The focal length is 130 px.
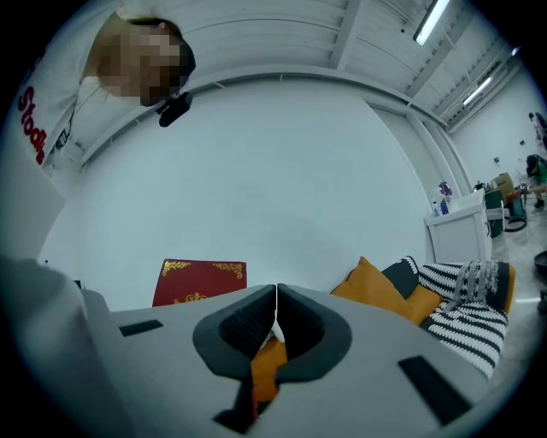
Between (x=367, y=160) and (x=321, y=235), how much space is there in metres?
0.73

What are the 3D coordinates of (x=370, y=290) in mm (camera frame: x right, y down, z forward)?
(407, 297, 443)

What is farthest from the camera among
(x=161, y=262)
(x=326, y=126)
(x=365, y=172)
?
(x=326, y=126)

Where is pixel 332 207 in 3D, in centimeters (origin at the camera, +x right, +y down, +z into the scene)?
(33.3, -8.0, 71.4)

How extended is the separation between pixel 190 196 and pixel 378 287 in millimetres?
1100

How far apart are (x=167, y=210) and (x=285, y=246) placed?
0.76m

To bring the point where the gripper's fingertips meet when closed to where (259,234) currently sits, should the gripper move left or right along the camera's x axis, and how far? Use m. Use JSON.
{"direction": "left", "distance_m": 0.076}

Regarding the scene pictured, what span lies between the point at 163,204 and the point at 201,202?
294 mm

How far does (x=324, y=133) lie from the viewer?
0.86 meters

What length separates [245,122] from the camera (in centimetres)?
85.7

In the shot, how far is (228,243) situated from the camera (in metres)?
0.64

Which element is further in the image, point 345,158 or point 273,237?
point 345,158

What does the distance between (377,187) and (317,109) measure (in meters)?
0.88

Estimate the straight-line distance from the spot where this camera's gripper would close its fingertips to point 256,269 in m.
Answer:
0.55

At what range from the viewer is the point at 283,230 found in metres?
0.67

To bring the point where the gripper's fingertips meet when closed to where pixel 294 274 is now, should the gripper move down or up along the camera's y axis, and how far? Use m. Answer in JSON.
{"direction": "down", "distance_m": 0.210}

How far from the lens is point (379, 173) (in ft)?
2.64

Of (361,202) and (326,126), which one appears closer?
(361,202)

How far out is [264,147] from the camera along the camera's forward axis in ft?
2.62

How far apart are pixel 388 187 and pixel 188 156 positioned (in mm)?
1492

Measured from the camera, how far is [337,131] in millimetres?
878

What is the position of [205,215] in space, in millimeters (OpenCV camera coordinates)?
(-393, -35, 675)

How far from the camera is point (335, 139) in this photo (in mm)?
852

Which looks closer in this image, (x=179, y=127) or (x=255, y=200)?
(x=255, y=200)

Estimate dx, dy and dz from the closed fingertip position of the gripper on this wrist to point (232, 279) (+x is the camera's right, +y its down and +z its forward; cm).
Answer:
(-7.1, 5.3, 11.2)

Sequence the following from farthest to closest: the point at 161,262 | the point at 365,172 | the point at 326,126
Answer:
the point at 326,126
the point at 365,172
the point at 161,262

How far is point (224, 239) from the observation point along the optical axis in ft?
2.12
